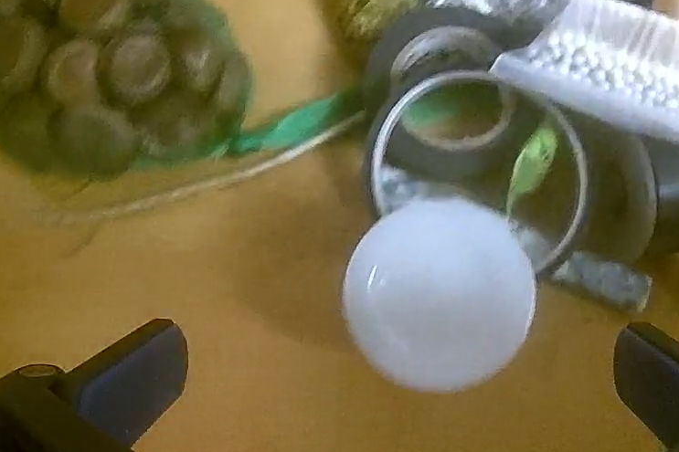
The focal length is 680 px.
> Should someone behind the camera, looking the same way, grab the tape rolls with their right or left hand to avoid reaching across their body?
right
> Suppose the tape rolls gets flicked horizontally so it crosses the whole picture before leaving. Does it go right or left?
left
> Is it correct to say that the tape rolls sits nearer to the camera than the white bottle at [439, 295]?
no
